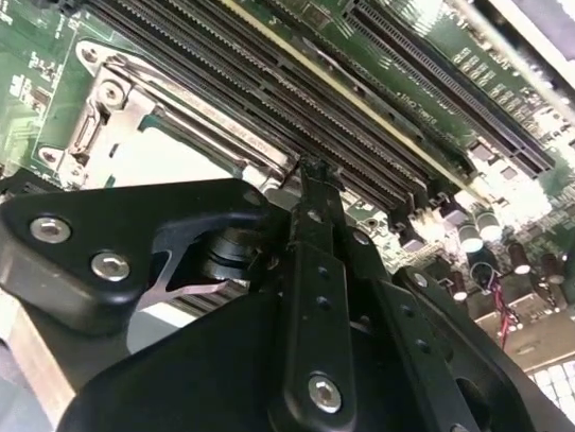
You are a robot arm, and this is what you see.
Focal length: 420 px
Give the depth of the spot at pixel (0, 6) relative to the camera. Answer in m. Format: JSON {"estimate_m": 0.134}
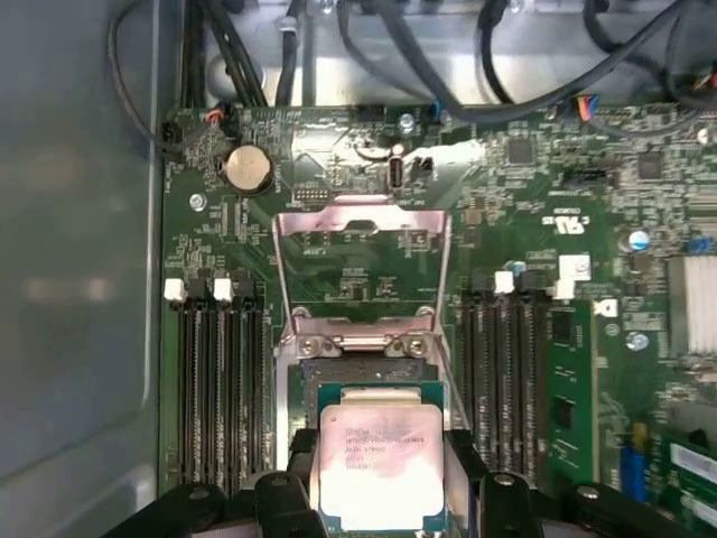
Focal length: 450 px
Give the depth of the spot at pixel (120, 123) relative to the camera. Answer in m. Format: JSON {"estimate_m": 0.170}
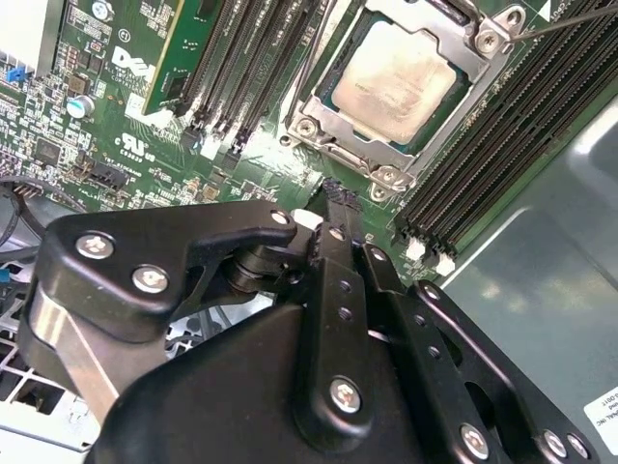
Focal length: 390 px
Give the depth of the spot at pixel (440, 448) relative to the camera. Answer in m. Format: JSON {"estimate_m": 0.063}
